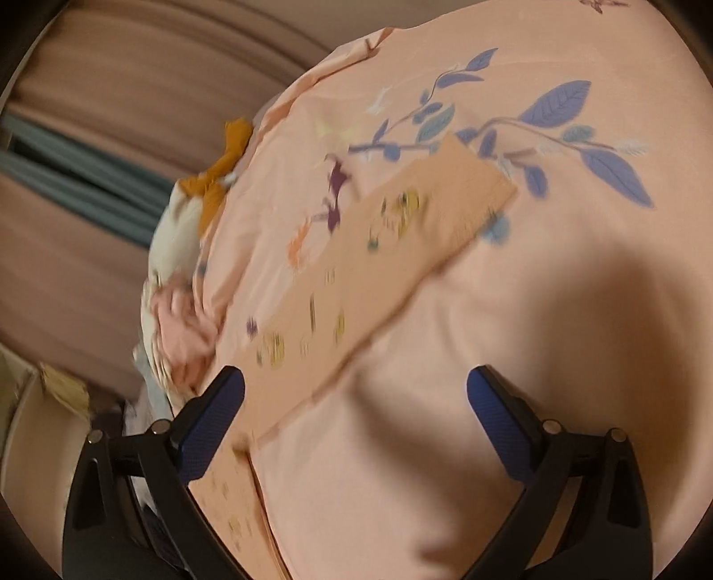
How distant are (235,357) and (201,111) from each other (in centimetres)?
114.3

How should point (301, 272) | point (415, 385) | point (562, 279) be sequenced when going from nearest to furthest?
point (562, 279), point (415, 385), point (301, 272)

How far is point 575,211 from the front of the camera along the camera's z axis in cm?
9.9

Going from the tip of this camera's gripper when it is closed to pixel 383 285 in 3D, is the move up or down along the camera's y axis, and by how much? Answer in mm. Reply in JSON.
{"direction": "up", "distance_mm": 41}

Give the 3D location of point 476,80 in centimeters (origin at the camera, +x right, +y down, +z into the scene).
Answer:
(11.2, -20.0, 18.2)

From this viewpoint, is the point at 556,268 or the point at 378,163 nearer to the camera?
the point at 556,268

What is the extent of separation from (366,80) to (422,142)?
262 mm

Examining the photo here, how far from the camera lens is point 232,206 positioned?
1.671 ft

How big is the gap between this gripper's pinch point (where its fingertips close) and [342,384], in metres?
0.073

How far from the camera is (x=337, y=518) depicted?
5.63 inches

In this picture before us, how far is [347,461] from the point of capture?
0.524 ft

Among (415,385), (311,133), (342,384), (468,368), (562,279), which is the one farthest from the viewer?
(311,133)

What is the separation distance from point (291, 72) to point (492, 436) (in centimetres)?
145.4

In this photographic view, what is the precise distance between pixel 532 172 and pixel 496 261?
61mm

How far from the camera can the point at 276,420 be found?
0.801 feet

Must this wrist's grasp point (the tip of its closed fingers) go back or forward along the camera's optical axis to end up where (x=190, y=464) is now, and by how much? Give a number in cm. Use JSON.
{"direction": "back", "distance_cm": 7.0}

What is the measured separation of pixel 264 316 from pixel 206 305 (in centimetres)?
22.5

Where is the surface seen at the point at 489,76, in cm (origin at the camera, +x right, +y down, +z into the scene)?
(12.1, -19.7, 17.0)

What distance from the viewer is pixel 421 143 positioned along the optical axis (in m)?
0.215

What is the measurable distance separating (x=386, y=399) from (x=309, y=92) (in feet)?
1.788

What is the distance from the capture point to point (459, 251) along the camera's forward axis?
0.154 m

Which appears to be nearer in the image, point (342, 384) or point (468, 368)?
point (468, 368)

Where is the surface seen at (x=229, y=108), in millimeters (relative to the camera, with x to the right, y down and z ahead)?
(-582, -827, 932)

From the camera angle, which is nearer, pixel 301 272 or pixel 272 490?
pixel 272 490

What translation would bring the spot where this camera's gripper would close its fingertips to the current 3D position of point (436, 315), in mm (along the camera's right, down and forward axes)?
(44, -23, 24)

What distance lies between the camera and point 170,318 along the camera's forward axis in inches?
16.99

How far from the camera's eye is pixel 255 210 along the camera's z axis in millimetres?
454
